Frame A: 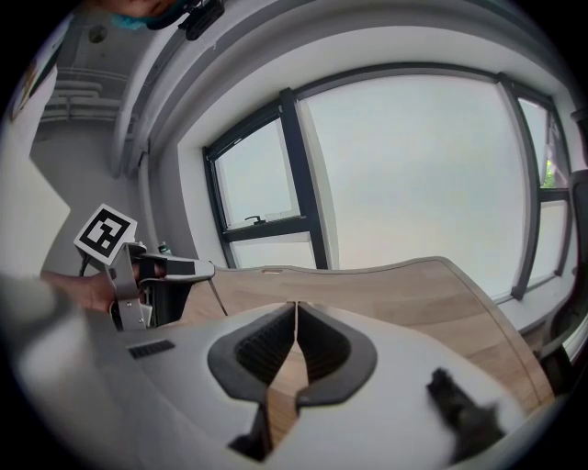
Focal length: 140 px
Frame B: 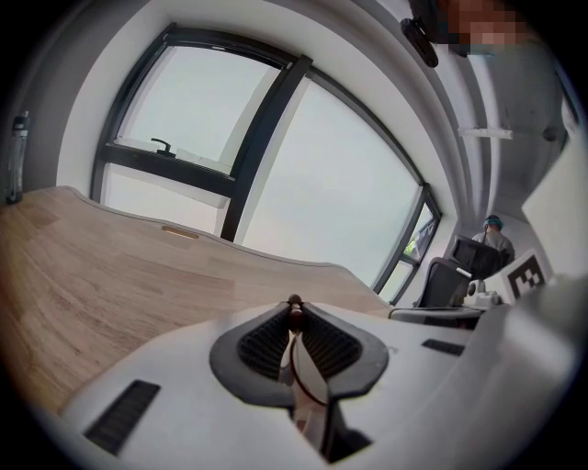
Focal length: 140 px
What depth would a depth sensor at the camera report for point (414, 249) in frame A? ~27.1 in.
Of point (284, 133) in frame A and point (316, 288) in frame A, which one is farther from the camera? Point (284, 133) in frame A.
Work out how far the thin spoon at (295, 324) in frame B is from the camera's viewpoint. ~3.5 in.
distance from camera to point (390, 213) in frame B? ~47.7 in.
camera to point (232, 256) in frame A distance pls ~50.4 in.
